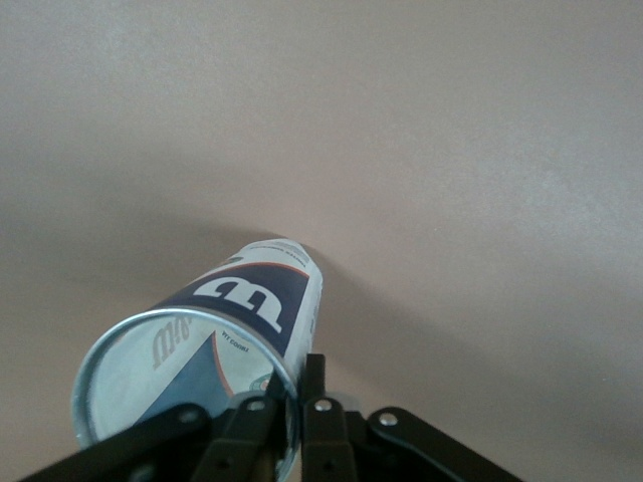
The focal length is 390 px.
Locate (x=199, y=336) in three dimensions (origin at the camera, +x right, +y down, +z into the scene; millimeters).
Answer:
(-64, 47, 199)

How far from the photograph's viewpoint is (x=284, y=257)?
23.4 cm

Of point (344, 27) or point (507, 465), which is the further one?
point (507, 465)

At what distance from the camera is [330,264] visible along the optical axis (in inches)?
12.93

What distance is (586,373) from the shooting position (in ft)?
1.108

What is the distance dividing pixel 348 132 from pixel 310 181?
49mm

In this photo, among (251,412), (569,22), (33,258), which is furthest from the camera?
(33,258)

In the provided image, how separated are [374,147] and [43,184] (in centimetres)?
27.8

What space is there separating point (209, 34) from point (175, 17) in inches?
1.15

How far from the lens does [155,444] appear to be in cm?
9.9

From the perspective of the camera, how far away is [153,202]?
0.325 meters

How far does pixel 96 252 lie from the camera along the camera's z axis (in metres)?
0.334

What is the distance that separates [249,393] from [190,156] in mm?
238

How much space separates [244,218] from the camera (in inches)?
12.76

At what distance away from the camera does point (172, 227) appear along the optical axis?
1.075 ft

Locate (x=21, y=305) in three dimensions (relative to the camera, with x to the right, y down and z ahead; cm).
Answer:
(-27.1, 5.4, 34.5)

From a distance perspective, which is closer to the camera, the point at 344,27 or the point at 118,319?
the point at 344,27

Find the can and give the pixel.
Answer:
(226,331)
